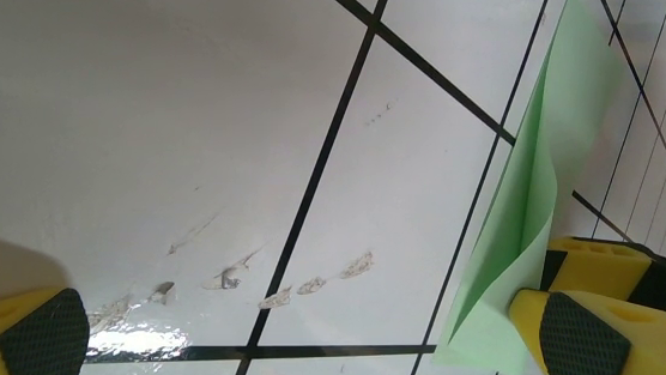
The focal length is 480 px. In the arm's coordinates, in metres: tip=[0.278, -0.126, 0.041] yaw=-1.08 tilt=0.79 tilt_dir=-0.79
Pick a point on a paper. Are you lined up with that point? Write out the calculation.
Paper: pixel (537, 209)
Where the gripper would land, going straight down: (219, 252)
Offset right in the image ≈ 0.181 m
Offset up in the image ≈ -0.039 m (as if seen from straight overhead; perspective puts the point's pixel above the landing spot)
Image right, in the arm's axes = (cos(yaw), sin(yaw)) = (cos(-1.08), sin(-1.08)) = (0.471, -0.882)
Image up, in the arm's axes = (-sin(yaw), cos(yaw)) = (0.882, 0.471)
Move = offset right × image right + offset up × image up = 0.181 × (0.471, -0.882) + (-0.039) × (0.882, 0.471) = (0.051, -0.178) m
New position = tip + move = (0.278, -0.126) + (0.051, -0.178) = (0.329, -0.304) m
Length of the move = √(0.051² + (-0.178)²) = 0.185 m
Lined up (within 0.02 m)? 0.185 ≥ 0.02, so no
